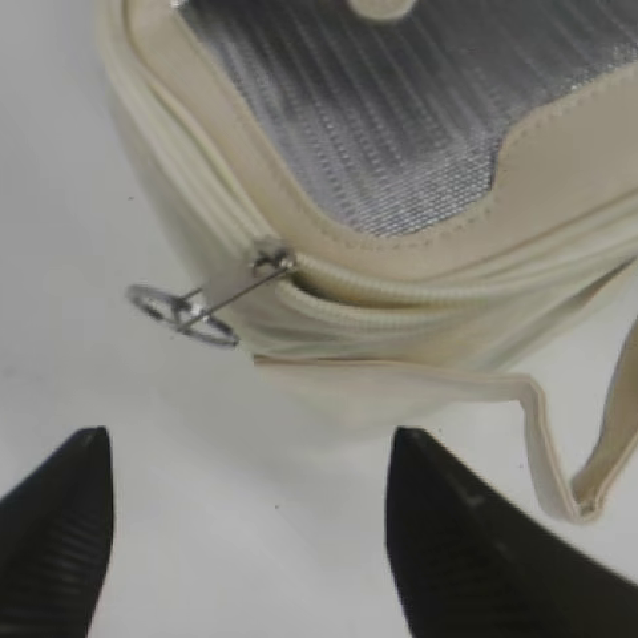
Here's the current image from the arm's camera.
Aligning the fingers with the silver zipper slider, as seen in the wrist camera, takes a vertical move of 3.2cm up.
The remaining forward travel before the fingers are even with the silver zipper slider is 3.6cm.
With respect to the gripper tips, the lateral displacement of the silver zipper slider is 0.6cm to the right.
